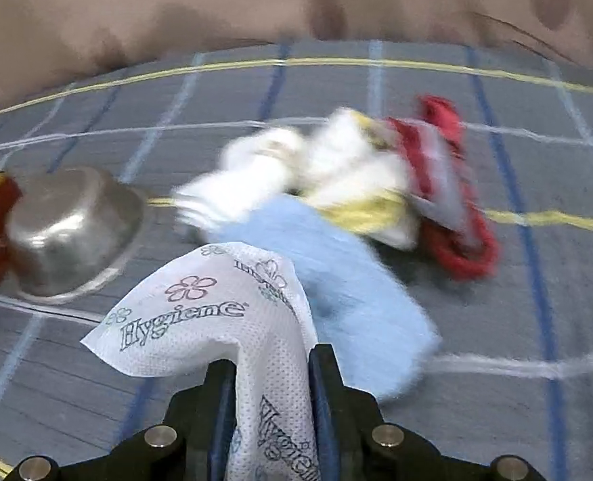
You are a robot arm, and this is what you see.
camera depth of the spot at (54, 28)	45cm
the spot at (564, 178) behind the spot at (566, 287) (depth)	7cm
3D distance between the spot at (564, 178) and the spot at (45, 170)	48cm
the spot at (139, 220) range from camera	29cm
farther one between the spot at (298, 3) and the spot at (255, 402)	The spot at (298, 3)
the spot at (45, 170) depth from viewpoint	37cm
